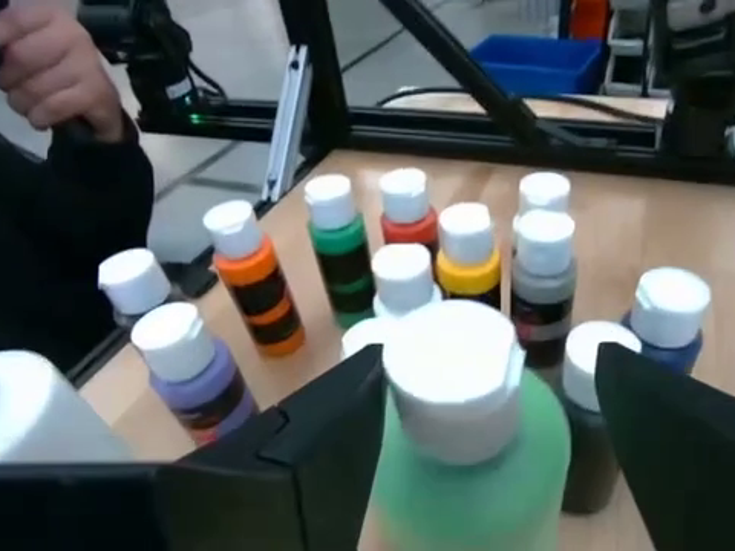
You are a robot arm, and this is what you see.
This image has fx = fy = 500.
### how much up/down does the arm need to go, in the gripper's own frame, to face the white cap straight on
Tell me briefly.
Shift 0.9 cm up to line up.

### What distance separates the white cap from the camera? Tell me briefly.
I'd estimate 9.3 cm.

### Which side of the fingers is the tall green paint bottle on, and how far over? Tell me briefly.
Something like 0.5 cm left.

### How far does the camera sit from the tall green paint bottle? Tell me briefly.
About 9.7 cm.

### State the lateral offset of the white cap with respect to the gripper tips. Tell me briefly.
Around 0.9 cm left.

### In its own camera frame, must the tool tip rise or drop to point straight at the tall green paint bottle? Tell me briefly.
Down, in the image.

